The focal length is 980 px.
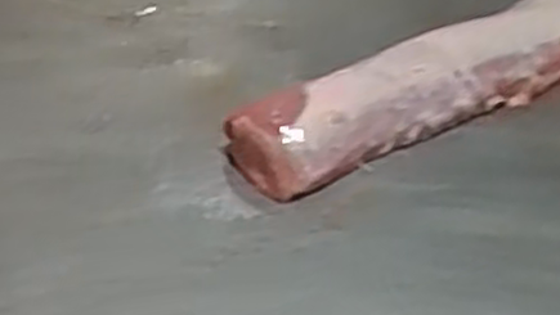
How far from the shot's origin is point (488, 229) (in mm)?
763

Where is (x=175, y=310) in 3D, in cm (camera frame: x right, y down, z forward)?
(-7.3, 10.8, 68.9)

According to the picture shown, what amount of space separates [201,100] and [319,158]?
0.171m

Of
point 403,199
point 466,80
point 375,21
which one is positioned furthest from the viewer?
point 375,21

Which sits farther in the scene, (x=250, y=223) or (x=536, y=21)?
(x=536, y=21)

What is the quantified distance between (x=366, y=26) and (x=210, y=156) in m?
0.335

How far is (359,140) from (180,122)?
169mm

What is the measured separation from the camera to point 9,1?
115.3 centimetres

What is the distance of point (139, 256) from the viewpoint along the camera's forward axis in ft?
2.420

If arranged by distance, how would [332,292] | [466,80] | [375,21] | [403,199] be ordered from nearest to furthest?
[332,292] → [403,199] → [466,80] → [375,21]

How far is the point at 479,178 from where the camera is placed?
820 millimetres

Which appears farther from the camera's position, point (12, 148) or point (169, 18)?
point (169, 18)

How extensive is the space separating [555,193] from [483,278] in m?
0.122

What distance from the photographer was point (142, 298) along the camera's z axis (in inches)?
27.80

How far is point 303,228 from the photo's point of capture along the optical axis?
76.8cm

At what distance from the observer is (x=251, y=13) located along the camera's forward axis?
1.081 metres

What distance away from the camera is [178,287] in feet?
2.341

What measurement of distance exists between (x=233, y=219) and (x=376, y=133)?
0.147m

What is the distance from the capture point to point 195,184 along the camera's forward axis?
817 mm

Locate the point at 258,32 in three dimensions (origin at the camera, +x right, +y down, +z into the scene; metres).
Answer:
(-0.023, -0.132, 1.041)

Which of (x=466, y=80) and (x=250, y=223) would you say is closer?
(x=250, y=223)

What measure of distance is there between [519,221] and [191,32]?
425 millimetres

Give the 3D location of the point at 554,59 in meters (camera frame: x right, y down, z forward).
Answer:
(0.258, -0.092, 0.948)
